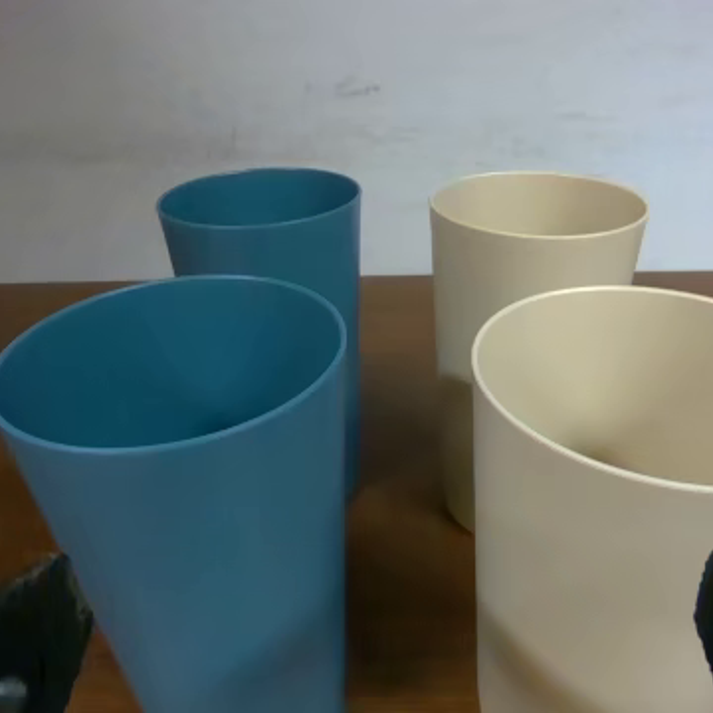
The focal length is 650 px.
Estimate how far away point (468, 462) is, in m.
0.313
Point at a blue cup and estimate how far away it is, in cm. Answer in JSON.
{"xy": [165, 393], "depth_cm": 20.9}
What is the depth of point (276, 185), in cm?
31.8
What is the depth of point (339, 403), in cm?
16.1
